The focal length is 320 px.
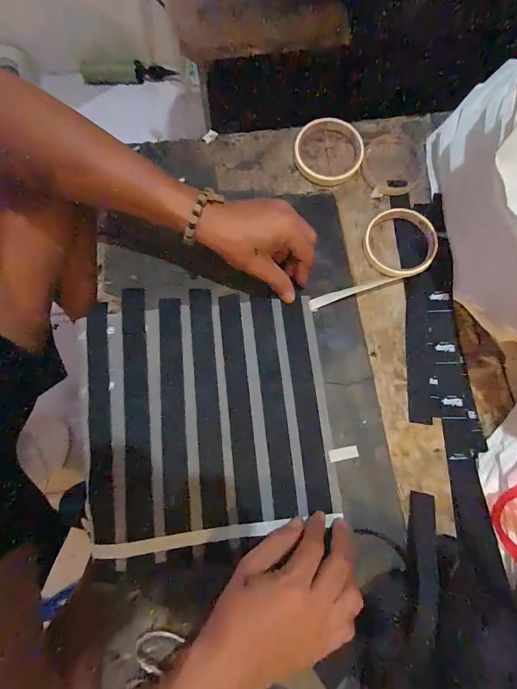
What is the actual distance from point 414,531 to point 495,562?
7.6cm

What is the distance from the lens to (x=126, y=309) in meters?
0.368

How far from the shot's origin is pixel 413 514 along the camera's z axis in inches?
13.07

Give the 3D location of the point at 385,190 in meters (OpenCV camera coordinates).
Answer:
(0.164, -0.199, 0.414)

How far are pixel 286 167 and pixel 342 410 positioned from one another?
317 mm

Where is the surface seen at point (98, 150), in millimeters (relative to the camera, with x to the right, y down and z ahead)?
(-147, -179, 295)

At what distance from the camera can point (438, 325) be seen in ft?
1.245

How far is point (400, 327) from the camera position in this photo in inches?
15.30

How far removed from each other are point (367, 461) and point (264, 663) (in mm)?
192

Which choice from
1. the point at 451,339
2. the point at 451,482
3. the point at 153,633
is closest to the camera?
the point at 153,633

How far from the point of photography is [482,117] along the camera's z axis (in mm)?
370

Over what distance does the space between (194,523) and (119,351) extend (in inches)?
7.76

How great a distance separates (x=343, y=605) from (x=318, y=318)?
0.273m

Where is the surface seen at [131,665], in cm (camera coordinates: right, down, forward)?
(-11.3, 28.7, 28.7)

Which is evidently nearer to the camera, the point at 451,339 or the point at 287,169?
the point at 451,339

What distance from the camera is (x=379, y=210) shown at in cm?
41.4

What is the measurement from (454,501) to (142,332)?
38.3cm

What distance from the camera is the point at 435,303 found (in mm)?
387

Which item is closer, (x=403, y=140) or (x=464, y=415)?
(x=464, y=415)

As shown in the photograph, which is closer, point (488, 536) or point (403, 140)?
point (488, 536)

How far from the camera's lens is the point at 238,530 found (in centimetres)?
32.1

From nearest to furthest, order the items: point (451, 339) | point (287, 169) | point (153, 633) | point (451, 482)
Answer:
1. point (153, 633)
2. point (451, 482)
3. point (451, 339)
4. point (287, 169)

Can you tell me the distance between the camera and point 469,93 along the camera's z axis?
0.401m
